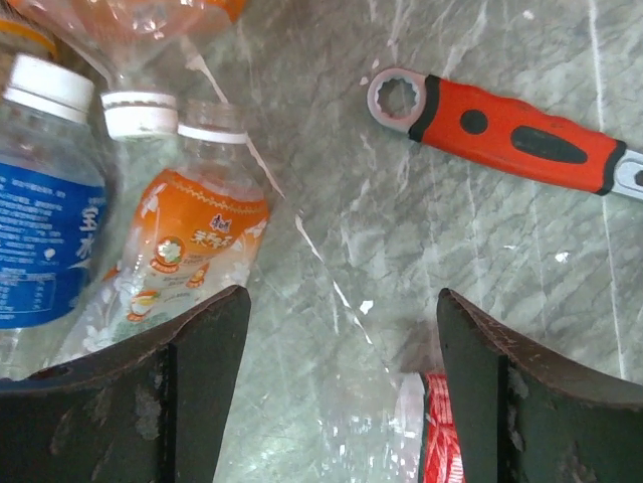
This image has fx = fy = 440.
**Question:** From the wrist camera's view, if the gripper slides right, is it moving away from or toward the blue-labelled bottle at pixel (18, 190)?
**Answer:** away from

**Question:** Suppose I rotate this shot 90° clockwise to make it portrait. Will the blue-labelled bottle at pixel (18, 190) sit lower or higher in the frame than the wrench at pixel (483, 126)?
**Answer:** higher

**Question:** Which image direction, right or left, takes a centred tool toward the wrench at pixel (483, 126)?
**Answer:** right

